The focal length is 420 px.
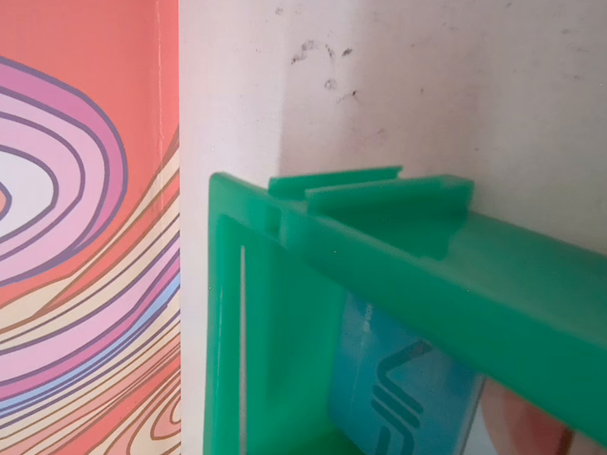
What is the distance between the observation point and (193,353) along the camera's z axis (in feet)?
1.235

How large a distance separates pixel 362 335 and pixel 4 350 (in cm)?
34.8

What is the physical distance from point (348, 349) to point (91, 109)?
0.932 ft

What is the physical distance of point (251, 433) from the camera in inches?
6.18

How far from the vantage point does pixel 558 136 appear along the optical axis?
0.127 meters

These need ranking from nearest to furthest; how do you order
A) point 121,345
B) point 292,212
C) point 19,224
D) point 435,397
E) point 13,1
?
point 292,212, point 435,397, point 13,1, point 19,224, point 121,345

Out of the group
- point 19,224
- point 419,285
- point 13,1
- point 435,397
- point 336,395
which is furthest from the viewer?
point 19,224

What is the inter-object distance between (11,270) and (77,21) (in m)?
0.197

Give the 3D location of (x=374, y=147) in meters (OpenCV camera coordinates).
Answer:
(0.027, -0.030, 0.179)

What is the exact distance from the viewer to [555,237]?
0.426 feet

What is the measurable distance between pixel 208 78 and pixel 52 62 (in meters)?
0.128

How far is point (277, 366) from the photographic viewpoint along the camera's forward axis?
0.156m

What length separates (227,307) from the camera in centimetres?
13.2

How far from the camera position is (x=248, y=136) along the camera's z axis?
0.256m

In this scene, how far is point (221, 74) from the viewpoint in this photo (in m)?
0.273

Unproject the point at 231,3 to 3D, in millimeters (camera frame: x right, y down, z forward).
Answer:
(-44, -123, 252)

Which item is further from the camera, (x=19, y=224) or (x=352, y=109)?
(x=19, y=224)

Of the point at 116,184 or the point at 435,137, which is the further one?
the point at 116,184

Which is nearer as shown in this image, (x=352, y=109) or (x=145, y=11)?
(x=352, y=109)

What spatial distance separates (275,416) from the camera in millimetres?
162

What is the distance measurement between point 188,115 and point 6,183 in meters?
0.153

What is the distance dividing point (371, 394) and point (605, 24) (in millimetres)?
123

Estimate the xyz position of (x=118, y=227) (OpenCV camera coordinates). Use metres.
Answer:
(-0.172, 0.000, 0.371)
